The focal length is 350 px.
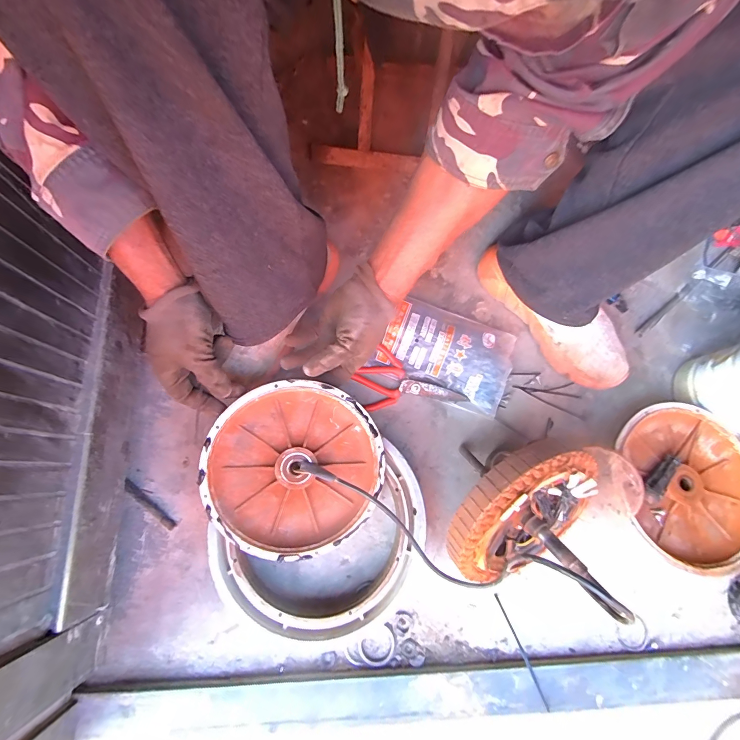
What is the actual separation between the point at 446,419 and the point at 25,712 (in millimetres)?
511

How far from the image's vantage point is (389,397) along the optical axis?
527 millimetres

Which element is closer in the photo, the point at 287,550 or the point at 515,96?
the point at 515,96

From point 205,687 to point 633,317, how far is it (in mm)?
792

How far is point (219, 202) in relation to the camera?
269 millimetres

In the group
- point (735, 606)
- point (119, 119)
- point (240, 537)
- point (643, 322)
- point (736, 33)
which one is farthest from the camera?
point (643, 322)

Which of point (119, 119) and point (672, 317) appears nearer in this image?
point (119, 119)

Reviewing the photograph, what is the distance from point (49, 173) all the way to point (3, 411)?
204 mm

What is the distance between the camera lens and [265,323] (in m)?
0.418

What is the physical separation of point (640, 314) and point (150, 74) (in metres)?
0.705

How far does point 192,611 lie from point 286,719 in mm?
161

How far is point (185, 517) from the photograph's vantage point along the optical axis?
1.531ft

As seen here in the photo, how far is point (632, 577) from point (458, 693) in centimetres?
28.4

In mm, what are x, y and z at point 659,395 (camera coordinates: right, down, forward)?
(448, 40, 547)

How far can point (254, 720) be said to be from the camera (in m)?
0.389

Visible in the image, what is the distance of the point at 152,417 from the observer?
50.7 centimetres

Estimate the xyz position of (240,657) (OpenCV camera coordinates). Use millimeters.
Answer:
(-154, 344, 423)

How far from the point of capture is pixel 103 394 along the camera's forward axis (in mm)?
419

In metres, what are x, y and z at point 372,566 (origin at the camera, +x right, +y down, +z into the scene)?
(0.004, 0.256, 0.460)

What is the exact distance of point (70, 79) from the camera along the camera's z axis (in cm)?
18.2

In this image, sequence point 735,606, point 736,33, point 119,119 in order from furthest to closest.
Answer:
1. point 735,606
2. point 736,33
3. point 119,119

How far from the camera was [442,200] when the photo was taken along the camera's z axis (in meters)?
0.354
